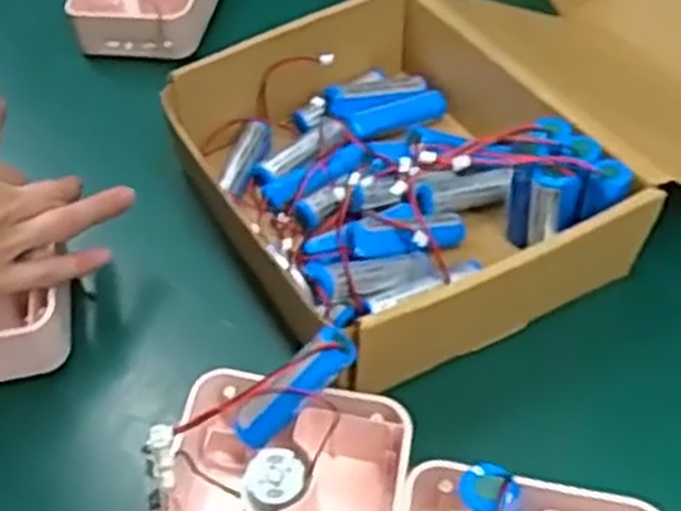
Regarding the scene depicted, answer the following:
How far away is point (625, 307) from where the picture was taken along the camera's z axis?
491 millimetres

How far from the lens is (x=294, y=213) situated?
1.718 feet

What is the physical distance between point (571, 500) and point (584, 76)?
0.39 metres

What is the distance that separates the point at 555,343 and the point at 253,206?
0.19 m

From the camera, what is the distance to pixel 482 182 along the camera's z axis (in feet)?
1.70

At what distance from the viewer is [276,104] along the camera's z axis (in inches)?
22.61

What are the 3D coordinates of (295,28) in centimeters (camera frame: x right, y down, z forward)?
(-2.7, -14.0, 54.5)

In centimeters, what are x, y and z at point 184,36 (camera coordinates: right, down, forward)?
(-11.1, -15.8, 62.5)

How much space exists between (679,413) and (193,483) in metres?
0.23

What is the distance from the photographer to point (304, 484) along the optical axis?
15.43 inches

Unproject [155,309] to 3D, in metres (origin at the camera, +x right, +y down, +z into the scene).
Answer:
(-0.110, 0.032, 0.525)

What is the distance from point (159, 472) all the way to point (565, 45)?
1.519ft

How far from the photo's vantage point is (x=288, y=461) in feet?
1.31

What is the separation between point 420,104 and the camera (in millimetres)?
573

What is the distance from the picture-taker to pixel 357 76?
1.932 feet

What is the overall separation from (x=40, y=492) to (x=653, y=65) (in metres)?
0.51

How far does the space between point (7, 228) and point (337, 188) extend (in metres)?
0.19

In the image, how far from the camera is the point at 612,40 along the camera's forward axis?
0.68m
